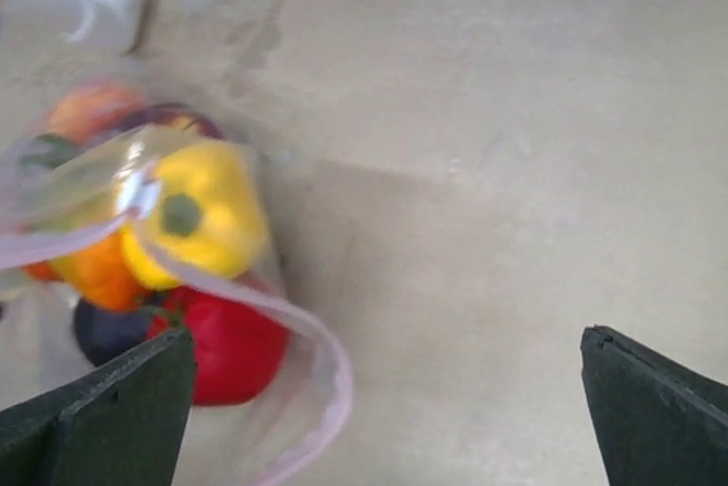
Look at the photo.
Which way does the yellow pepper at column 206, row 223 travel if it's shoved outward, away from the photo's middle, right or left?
left
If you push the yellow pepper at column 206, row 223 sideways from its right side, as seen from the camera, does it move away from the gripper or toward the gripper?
away from the gripper
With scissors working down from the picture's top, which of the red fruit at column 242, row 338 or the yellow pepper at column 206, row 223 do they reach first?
the yellow pepper
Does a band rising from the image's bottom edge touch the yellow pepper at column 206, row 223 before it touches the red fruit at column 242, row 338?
no
